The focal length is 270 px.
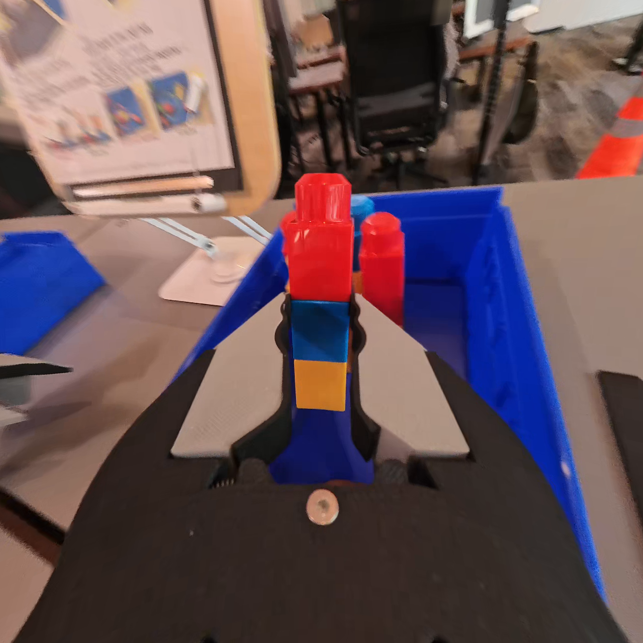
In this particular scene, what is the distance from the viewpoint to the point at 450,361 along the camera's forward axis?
253 mm

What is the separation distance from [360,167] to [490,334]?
106.71 inches

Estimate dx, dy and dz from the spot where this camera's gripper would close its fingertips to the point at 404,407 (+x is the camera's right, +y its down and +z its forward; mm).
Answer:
(23, 38, -79)

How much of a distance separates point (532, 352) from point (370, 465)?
0.140 meters

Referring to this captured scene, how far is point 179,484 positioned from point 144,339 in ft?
1.277

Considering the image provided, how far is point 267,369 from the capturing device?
8.6 cm

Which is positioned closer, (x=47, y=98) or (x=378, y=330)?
(x=378, y=330)

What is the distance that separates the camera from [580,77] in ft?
9.140

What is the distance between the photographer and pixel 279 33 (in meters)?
1.189

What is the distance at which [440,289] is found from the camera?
0.313 meters

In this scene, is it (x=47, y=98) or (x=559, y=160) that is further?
(x=559, y=160)

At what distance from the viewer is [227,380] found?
8.1 cm

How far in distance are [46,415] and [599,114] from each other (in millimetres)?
3633

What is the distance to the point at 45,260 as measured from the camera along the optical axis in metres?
0.421

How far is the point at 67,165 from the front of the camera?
32.0 cm

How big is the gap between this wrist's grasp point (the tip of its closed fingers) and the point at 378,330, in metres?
0.056

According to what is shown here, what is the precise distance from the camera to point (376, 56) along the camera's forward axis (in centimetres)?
135.2

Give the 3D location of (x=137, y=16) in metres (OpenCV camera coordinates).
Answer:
(-0.144, -0.238, 0.211)

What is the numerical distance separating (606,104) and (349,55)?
8.132 feet

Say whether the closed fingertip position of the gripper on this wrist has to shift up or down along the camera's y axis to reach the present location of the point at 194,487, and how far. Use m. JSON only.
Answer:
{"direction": "down", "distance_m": 0.049}

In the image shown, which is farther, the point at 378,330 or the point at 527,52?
the point at 527,52

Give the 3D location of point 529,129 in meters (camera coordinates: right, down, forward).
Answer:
(1.221, -1.127, 1.580)

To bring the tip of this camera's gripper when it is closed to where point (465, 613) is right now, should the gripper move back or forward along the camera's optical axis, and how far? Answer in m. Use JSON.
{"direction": "back", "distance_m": 0.114}

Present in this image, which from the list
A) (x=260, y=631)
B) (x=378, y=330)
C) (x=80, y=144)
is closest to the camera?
(x=260, y=631)

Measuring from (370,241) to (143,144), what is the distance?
0.817 feet

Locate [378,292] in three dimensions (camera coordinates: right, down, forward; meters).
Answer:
(0.047, -0.024, 0.221)

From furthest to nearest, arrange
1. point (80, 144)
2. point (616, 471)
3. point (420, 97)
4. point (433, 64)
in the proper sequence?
point (420, 97)
point (433, 64)
point (80, 144)
point (616, 471)
